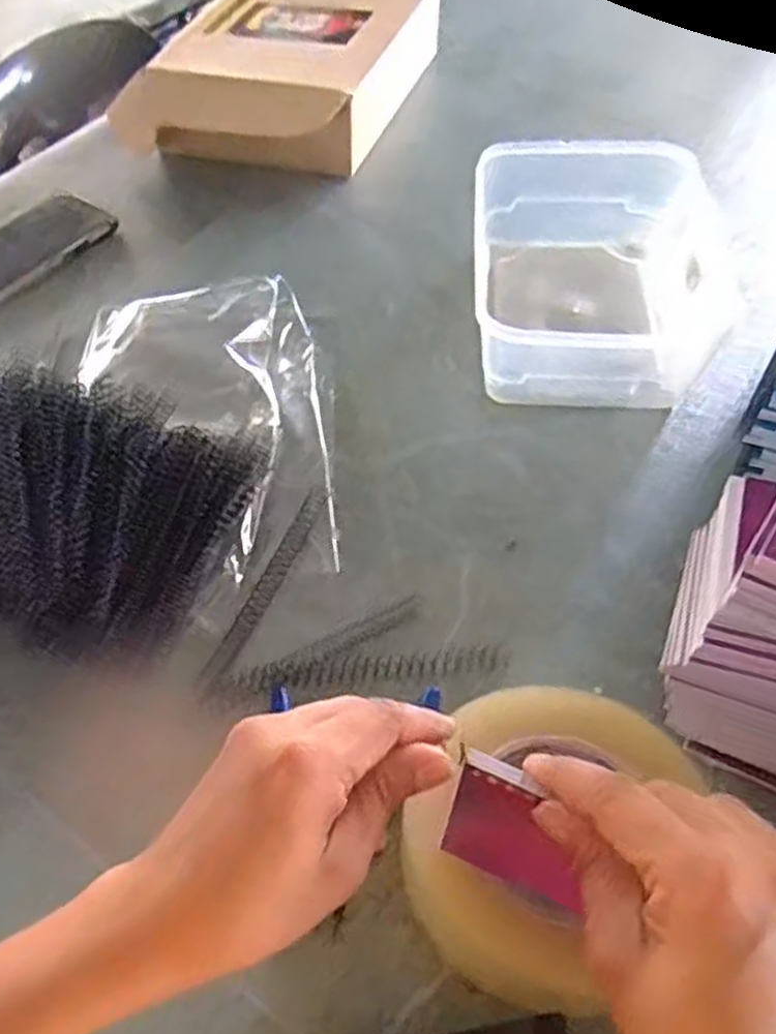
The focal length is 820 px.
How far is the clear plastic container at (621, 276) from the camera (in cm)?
59.0
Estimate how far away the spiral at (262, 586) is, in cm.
48.2
